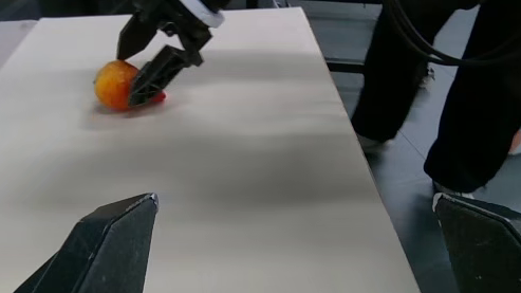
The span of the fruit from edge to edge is 3.6 cm.
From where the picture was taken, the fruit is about 40.7 cm away.
